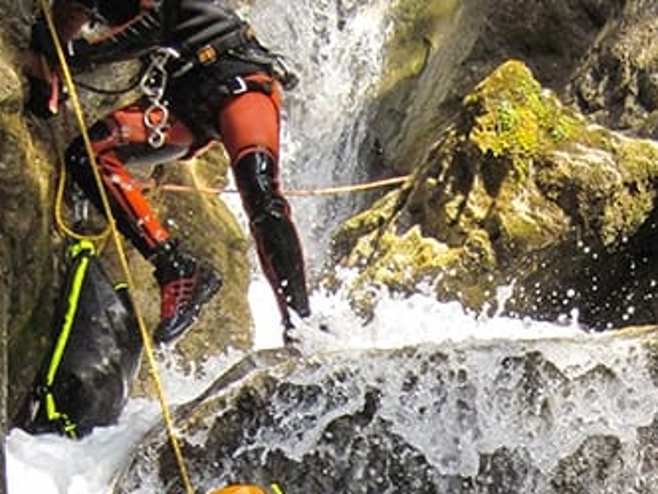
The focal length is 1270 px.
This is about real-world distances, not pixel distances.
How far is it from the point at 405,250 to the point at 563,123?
1.29 m

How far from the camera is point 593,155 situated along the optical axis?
7806mm

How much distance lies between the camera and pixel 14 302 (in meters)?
5.56

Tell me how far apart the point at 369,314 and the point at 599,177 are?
1.63 metres

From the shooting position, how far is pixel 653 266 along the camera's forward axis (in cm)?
775

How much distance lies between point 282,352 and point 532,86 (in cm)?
313

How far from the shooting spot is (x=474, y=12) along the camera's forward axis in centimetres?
1098

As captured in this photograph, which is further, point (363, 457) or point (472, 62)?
point (472, 62)

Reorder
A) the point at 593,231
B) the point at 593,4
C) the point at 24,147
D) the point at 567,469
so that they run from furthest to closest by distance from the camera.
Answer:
the point at 593,4, the point at 593,231, the point at 24,147, the point at 567,469

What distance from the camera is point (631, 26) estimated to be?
358 inches

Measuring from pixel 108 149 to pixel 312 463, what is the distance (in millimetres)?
1966

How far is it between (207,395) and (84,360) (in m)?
0.81

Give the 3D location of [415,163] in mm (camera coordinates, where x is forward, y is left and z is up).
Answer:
(10127, -684, 655)

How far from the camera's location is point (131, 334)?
6164mm

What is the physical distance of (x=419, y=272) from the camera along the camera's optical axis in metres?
7.83

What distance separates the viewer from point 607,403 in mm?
5036

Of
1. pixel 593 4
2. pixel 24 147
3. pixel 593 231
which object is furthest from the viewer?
pixel 593 4

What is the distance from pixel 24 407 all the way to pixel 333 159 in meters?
6.03

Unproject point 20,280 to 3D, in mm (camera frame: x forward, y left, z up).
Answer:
(5640, 1288, -151)

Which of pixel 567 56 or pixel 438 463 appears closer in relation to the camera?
pixel 438 463

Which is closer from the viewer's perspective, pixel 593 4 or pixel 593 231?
pixel 593 231

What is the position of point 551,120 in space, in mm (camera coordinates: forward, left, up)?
(8025, -1407, 805)

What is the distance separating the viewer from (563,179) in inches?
306
